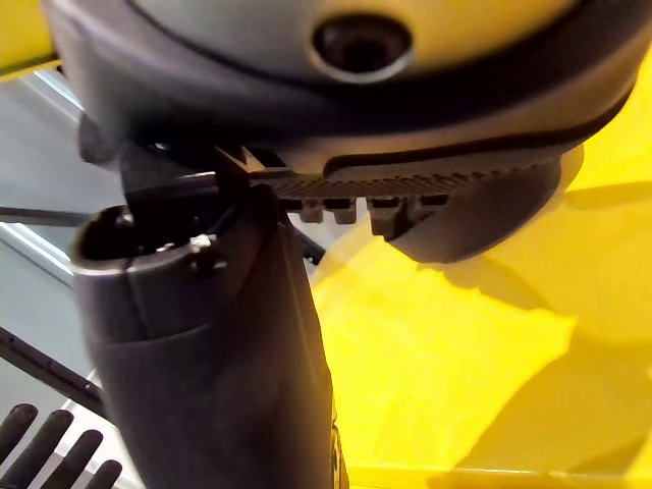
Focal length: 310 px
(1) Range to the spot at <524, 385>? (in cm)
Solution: Approximately 13.2 centimetres.
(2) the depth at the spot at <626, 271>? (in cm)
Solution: I'd estimate 13.0 centimetres.
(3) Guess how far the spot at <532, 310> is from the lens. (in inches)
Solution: Its depth is about 5.7 inches.
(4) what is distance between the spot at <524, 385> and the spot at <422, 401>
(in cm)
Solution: Roughly 4.7 centimetres in a straight line.
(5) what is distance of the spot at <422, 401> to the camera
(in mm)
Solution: I'd estimate 156 millimetres.
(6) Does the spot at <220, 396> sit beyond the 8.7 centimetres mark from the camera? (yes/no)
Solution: No.
